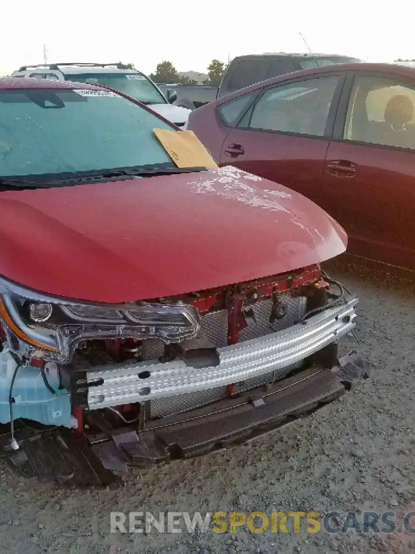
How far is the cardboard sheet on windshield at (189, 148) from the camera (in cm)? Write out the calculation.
Edges: (153, 129), (218, 167)
Real size ≈ 43.7 cm
Size in the image = √((218 - 153)² + (167 - 129)²) = 75 px
Focal length ≈ 600 px
Depth = focal length × real size / size in the image = 600 × 43.7 / 75 = 349.6 cm
